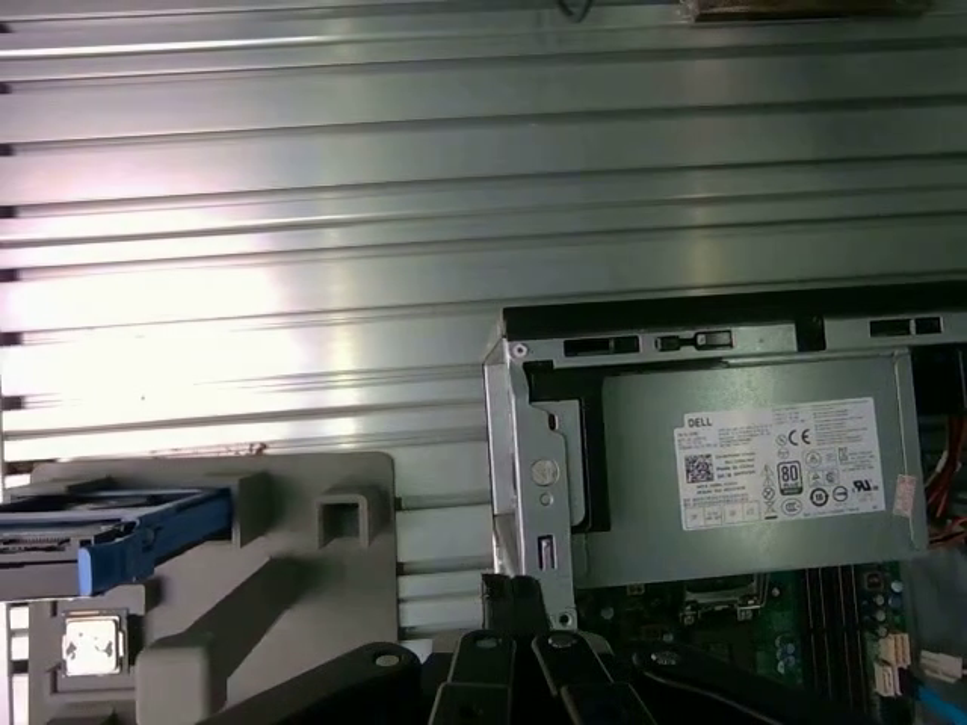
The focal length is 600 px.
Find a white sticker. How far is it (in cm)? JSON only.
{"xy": [790, 461], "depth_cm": 22.0}
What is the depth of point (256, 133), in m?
0.38
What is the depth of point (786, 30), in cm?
39.4
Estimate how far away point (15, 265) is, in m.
0.37
